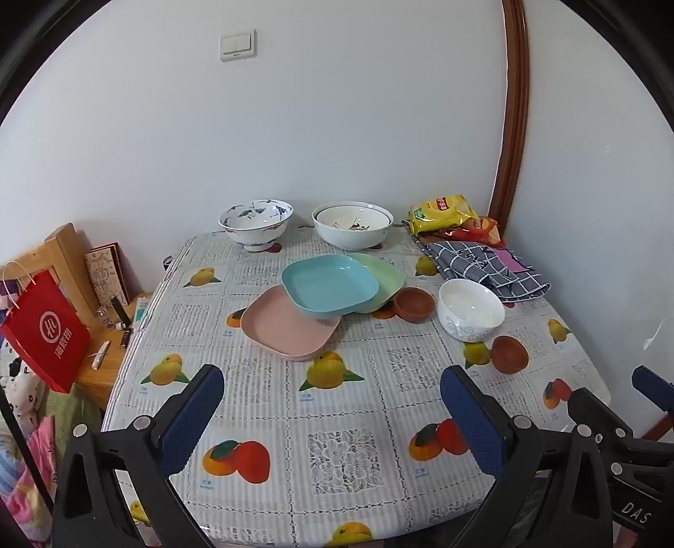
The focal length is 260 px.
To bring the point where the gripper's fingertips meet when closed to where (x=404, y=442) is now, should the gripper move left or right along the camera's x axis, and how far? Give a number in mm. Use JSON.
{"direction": "right", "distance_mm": 86}

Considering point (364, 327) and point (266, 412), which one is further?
point (364, 327)

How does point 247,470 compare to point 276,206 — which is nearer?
point 247,470

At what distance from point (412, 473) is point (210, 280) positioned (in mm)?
493

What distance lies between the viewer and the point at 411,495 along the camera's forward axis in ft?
0.69

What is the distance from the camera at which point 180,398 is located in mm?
76

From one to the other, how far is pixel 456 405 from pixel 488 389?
30.1 centimetres

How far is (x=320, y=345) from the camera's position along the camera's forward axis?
1.140 ft

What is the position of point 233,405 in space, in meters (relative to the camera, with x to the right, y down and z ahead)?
(-0.129, 0.145, 0.297)

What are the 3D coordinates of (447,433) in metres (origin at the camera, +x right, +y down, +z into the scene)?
(0.145, 0.177, 0.269)

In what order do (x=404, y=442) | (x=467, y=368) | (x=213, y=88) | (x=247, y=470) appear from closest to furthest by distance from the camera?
(x=247, y=470) → (x=404, y=442) → (x=467, y=368) → (x=213, y=88)

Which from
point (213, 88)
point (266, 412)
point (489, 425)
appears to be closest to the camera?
point (489, 425)

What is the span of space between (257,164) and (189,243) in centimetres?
28.3

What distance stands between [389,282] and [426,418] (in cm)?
26.3

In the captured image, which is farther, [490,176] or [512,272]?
[490,176]

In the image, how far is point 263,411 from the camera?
0.29 metres

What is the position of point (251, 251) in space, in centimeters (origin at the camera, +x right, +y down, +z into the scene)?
(-19.4, -10.0, 59.2)

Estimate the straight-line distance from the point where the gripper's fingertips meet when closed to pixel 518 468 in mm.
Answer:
101

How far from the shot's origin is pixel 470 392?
83 millimetres

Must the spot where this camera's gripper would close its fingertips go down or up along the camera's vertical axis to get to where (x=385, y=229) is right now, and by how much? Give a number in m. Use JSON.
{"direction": "up", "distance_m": 0.176}

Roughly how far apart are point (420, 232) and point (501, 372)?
43.3 centimetres

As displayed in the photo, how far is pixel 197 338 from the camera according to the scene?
0.38 metres

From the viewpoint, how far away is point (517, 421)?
0.204 ft

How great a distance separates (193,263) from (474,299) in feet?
1.99

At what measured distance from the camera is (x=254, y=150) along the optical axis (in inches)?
22.61

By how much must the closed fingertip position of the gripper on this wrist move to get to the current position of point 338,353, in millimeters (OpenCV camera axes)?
(9, 53, 242)

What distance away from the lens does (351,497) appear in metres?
0.21
